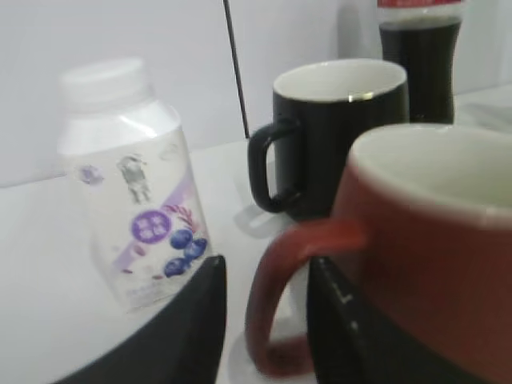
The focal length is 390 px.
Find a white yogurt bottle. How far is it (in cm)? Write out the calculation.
Pixel: (129, 217)
Edge pixels: (84, 198), (189, 163)
Size in the image = √((189 − 84)² + (198 − 163)²) = 111 px
Physical size ≈ 5.1 cm
Distance = focal length × physical size ÷ size in the image = 390 × 5.1 ÷ 111 = 17.9 cm
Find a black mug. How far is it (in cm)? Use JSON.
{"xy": [344, 136], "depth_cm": 21.7}
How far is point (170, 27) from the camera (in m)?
0.34
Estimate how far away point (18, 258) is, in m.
0.27
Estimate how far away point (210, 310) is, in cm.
9.1
